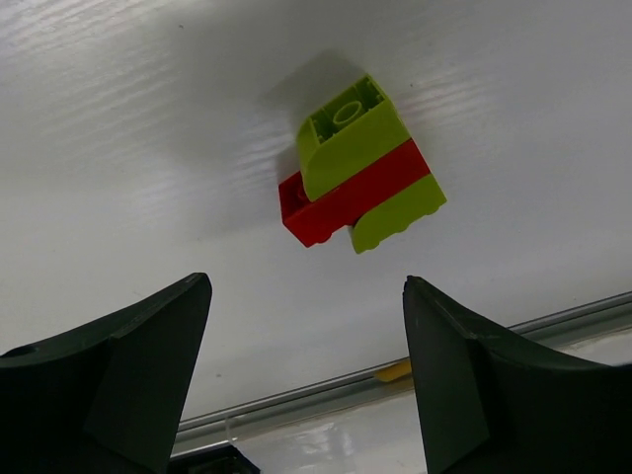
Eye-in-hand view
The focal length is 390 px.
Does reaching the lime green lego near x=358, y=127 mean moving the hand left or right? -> right
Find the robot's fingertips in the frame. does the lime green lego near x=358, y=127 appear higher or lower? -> higher
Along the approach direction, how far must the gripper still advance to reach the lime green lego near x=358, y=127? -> 0.042 metres
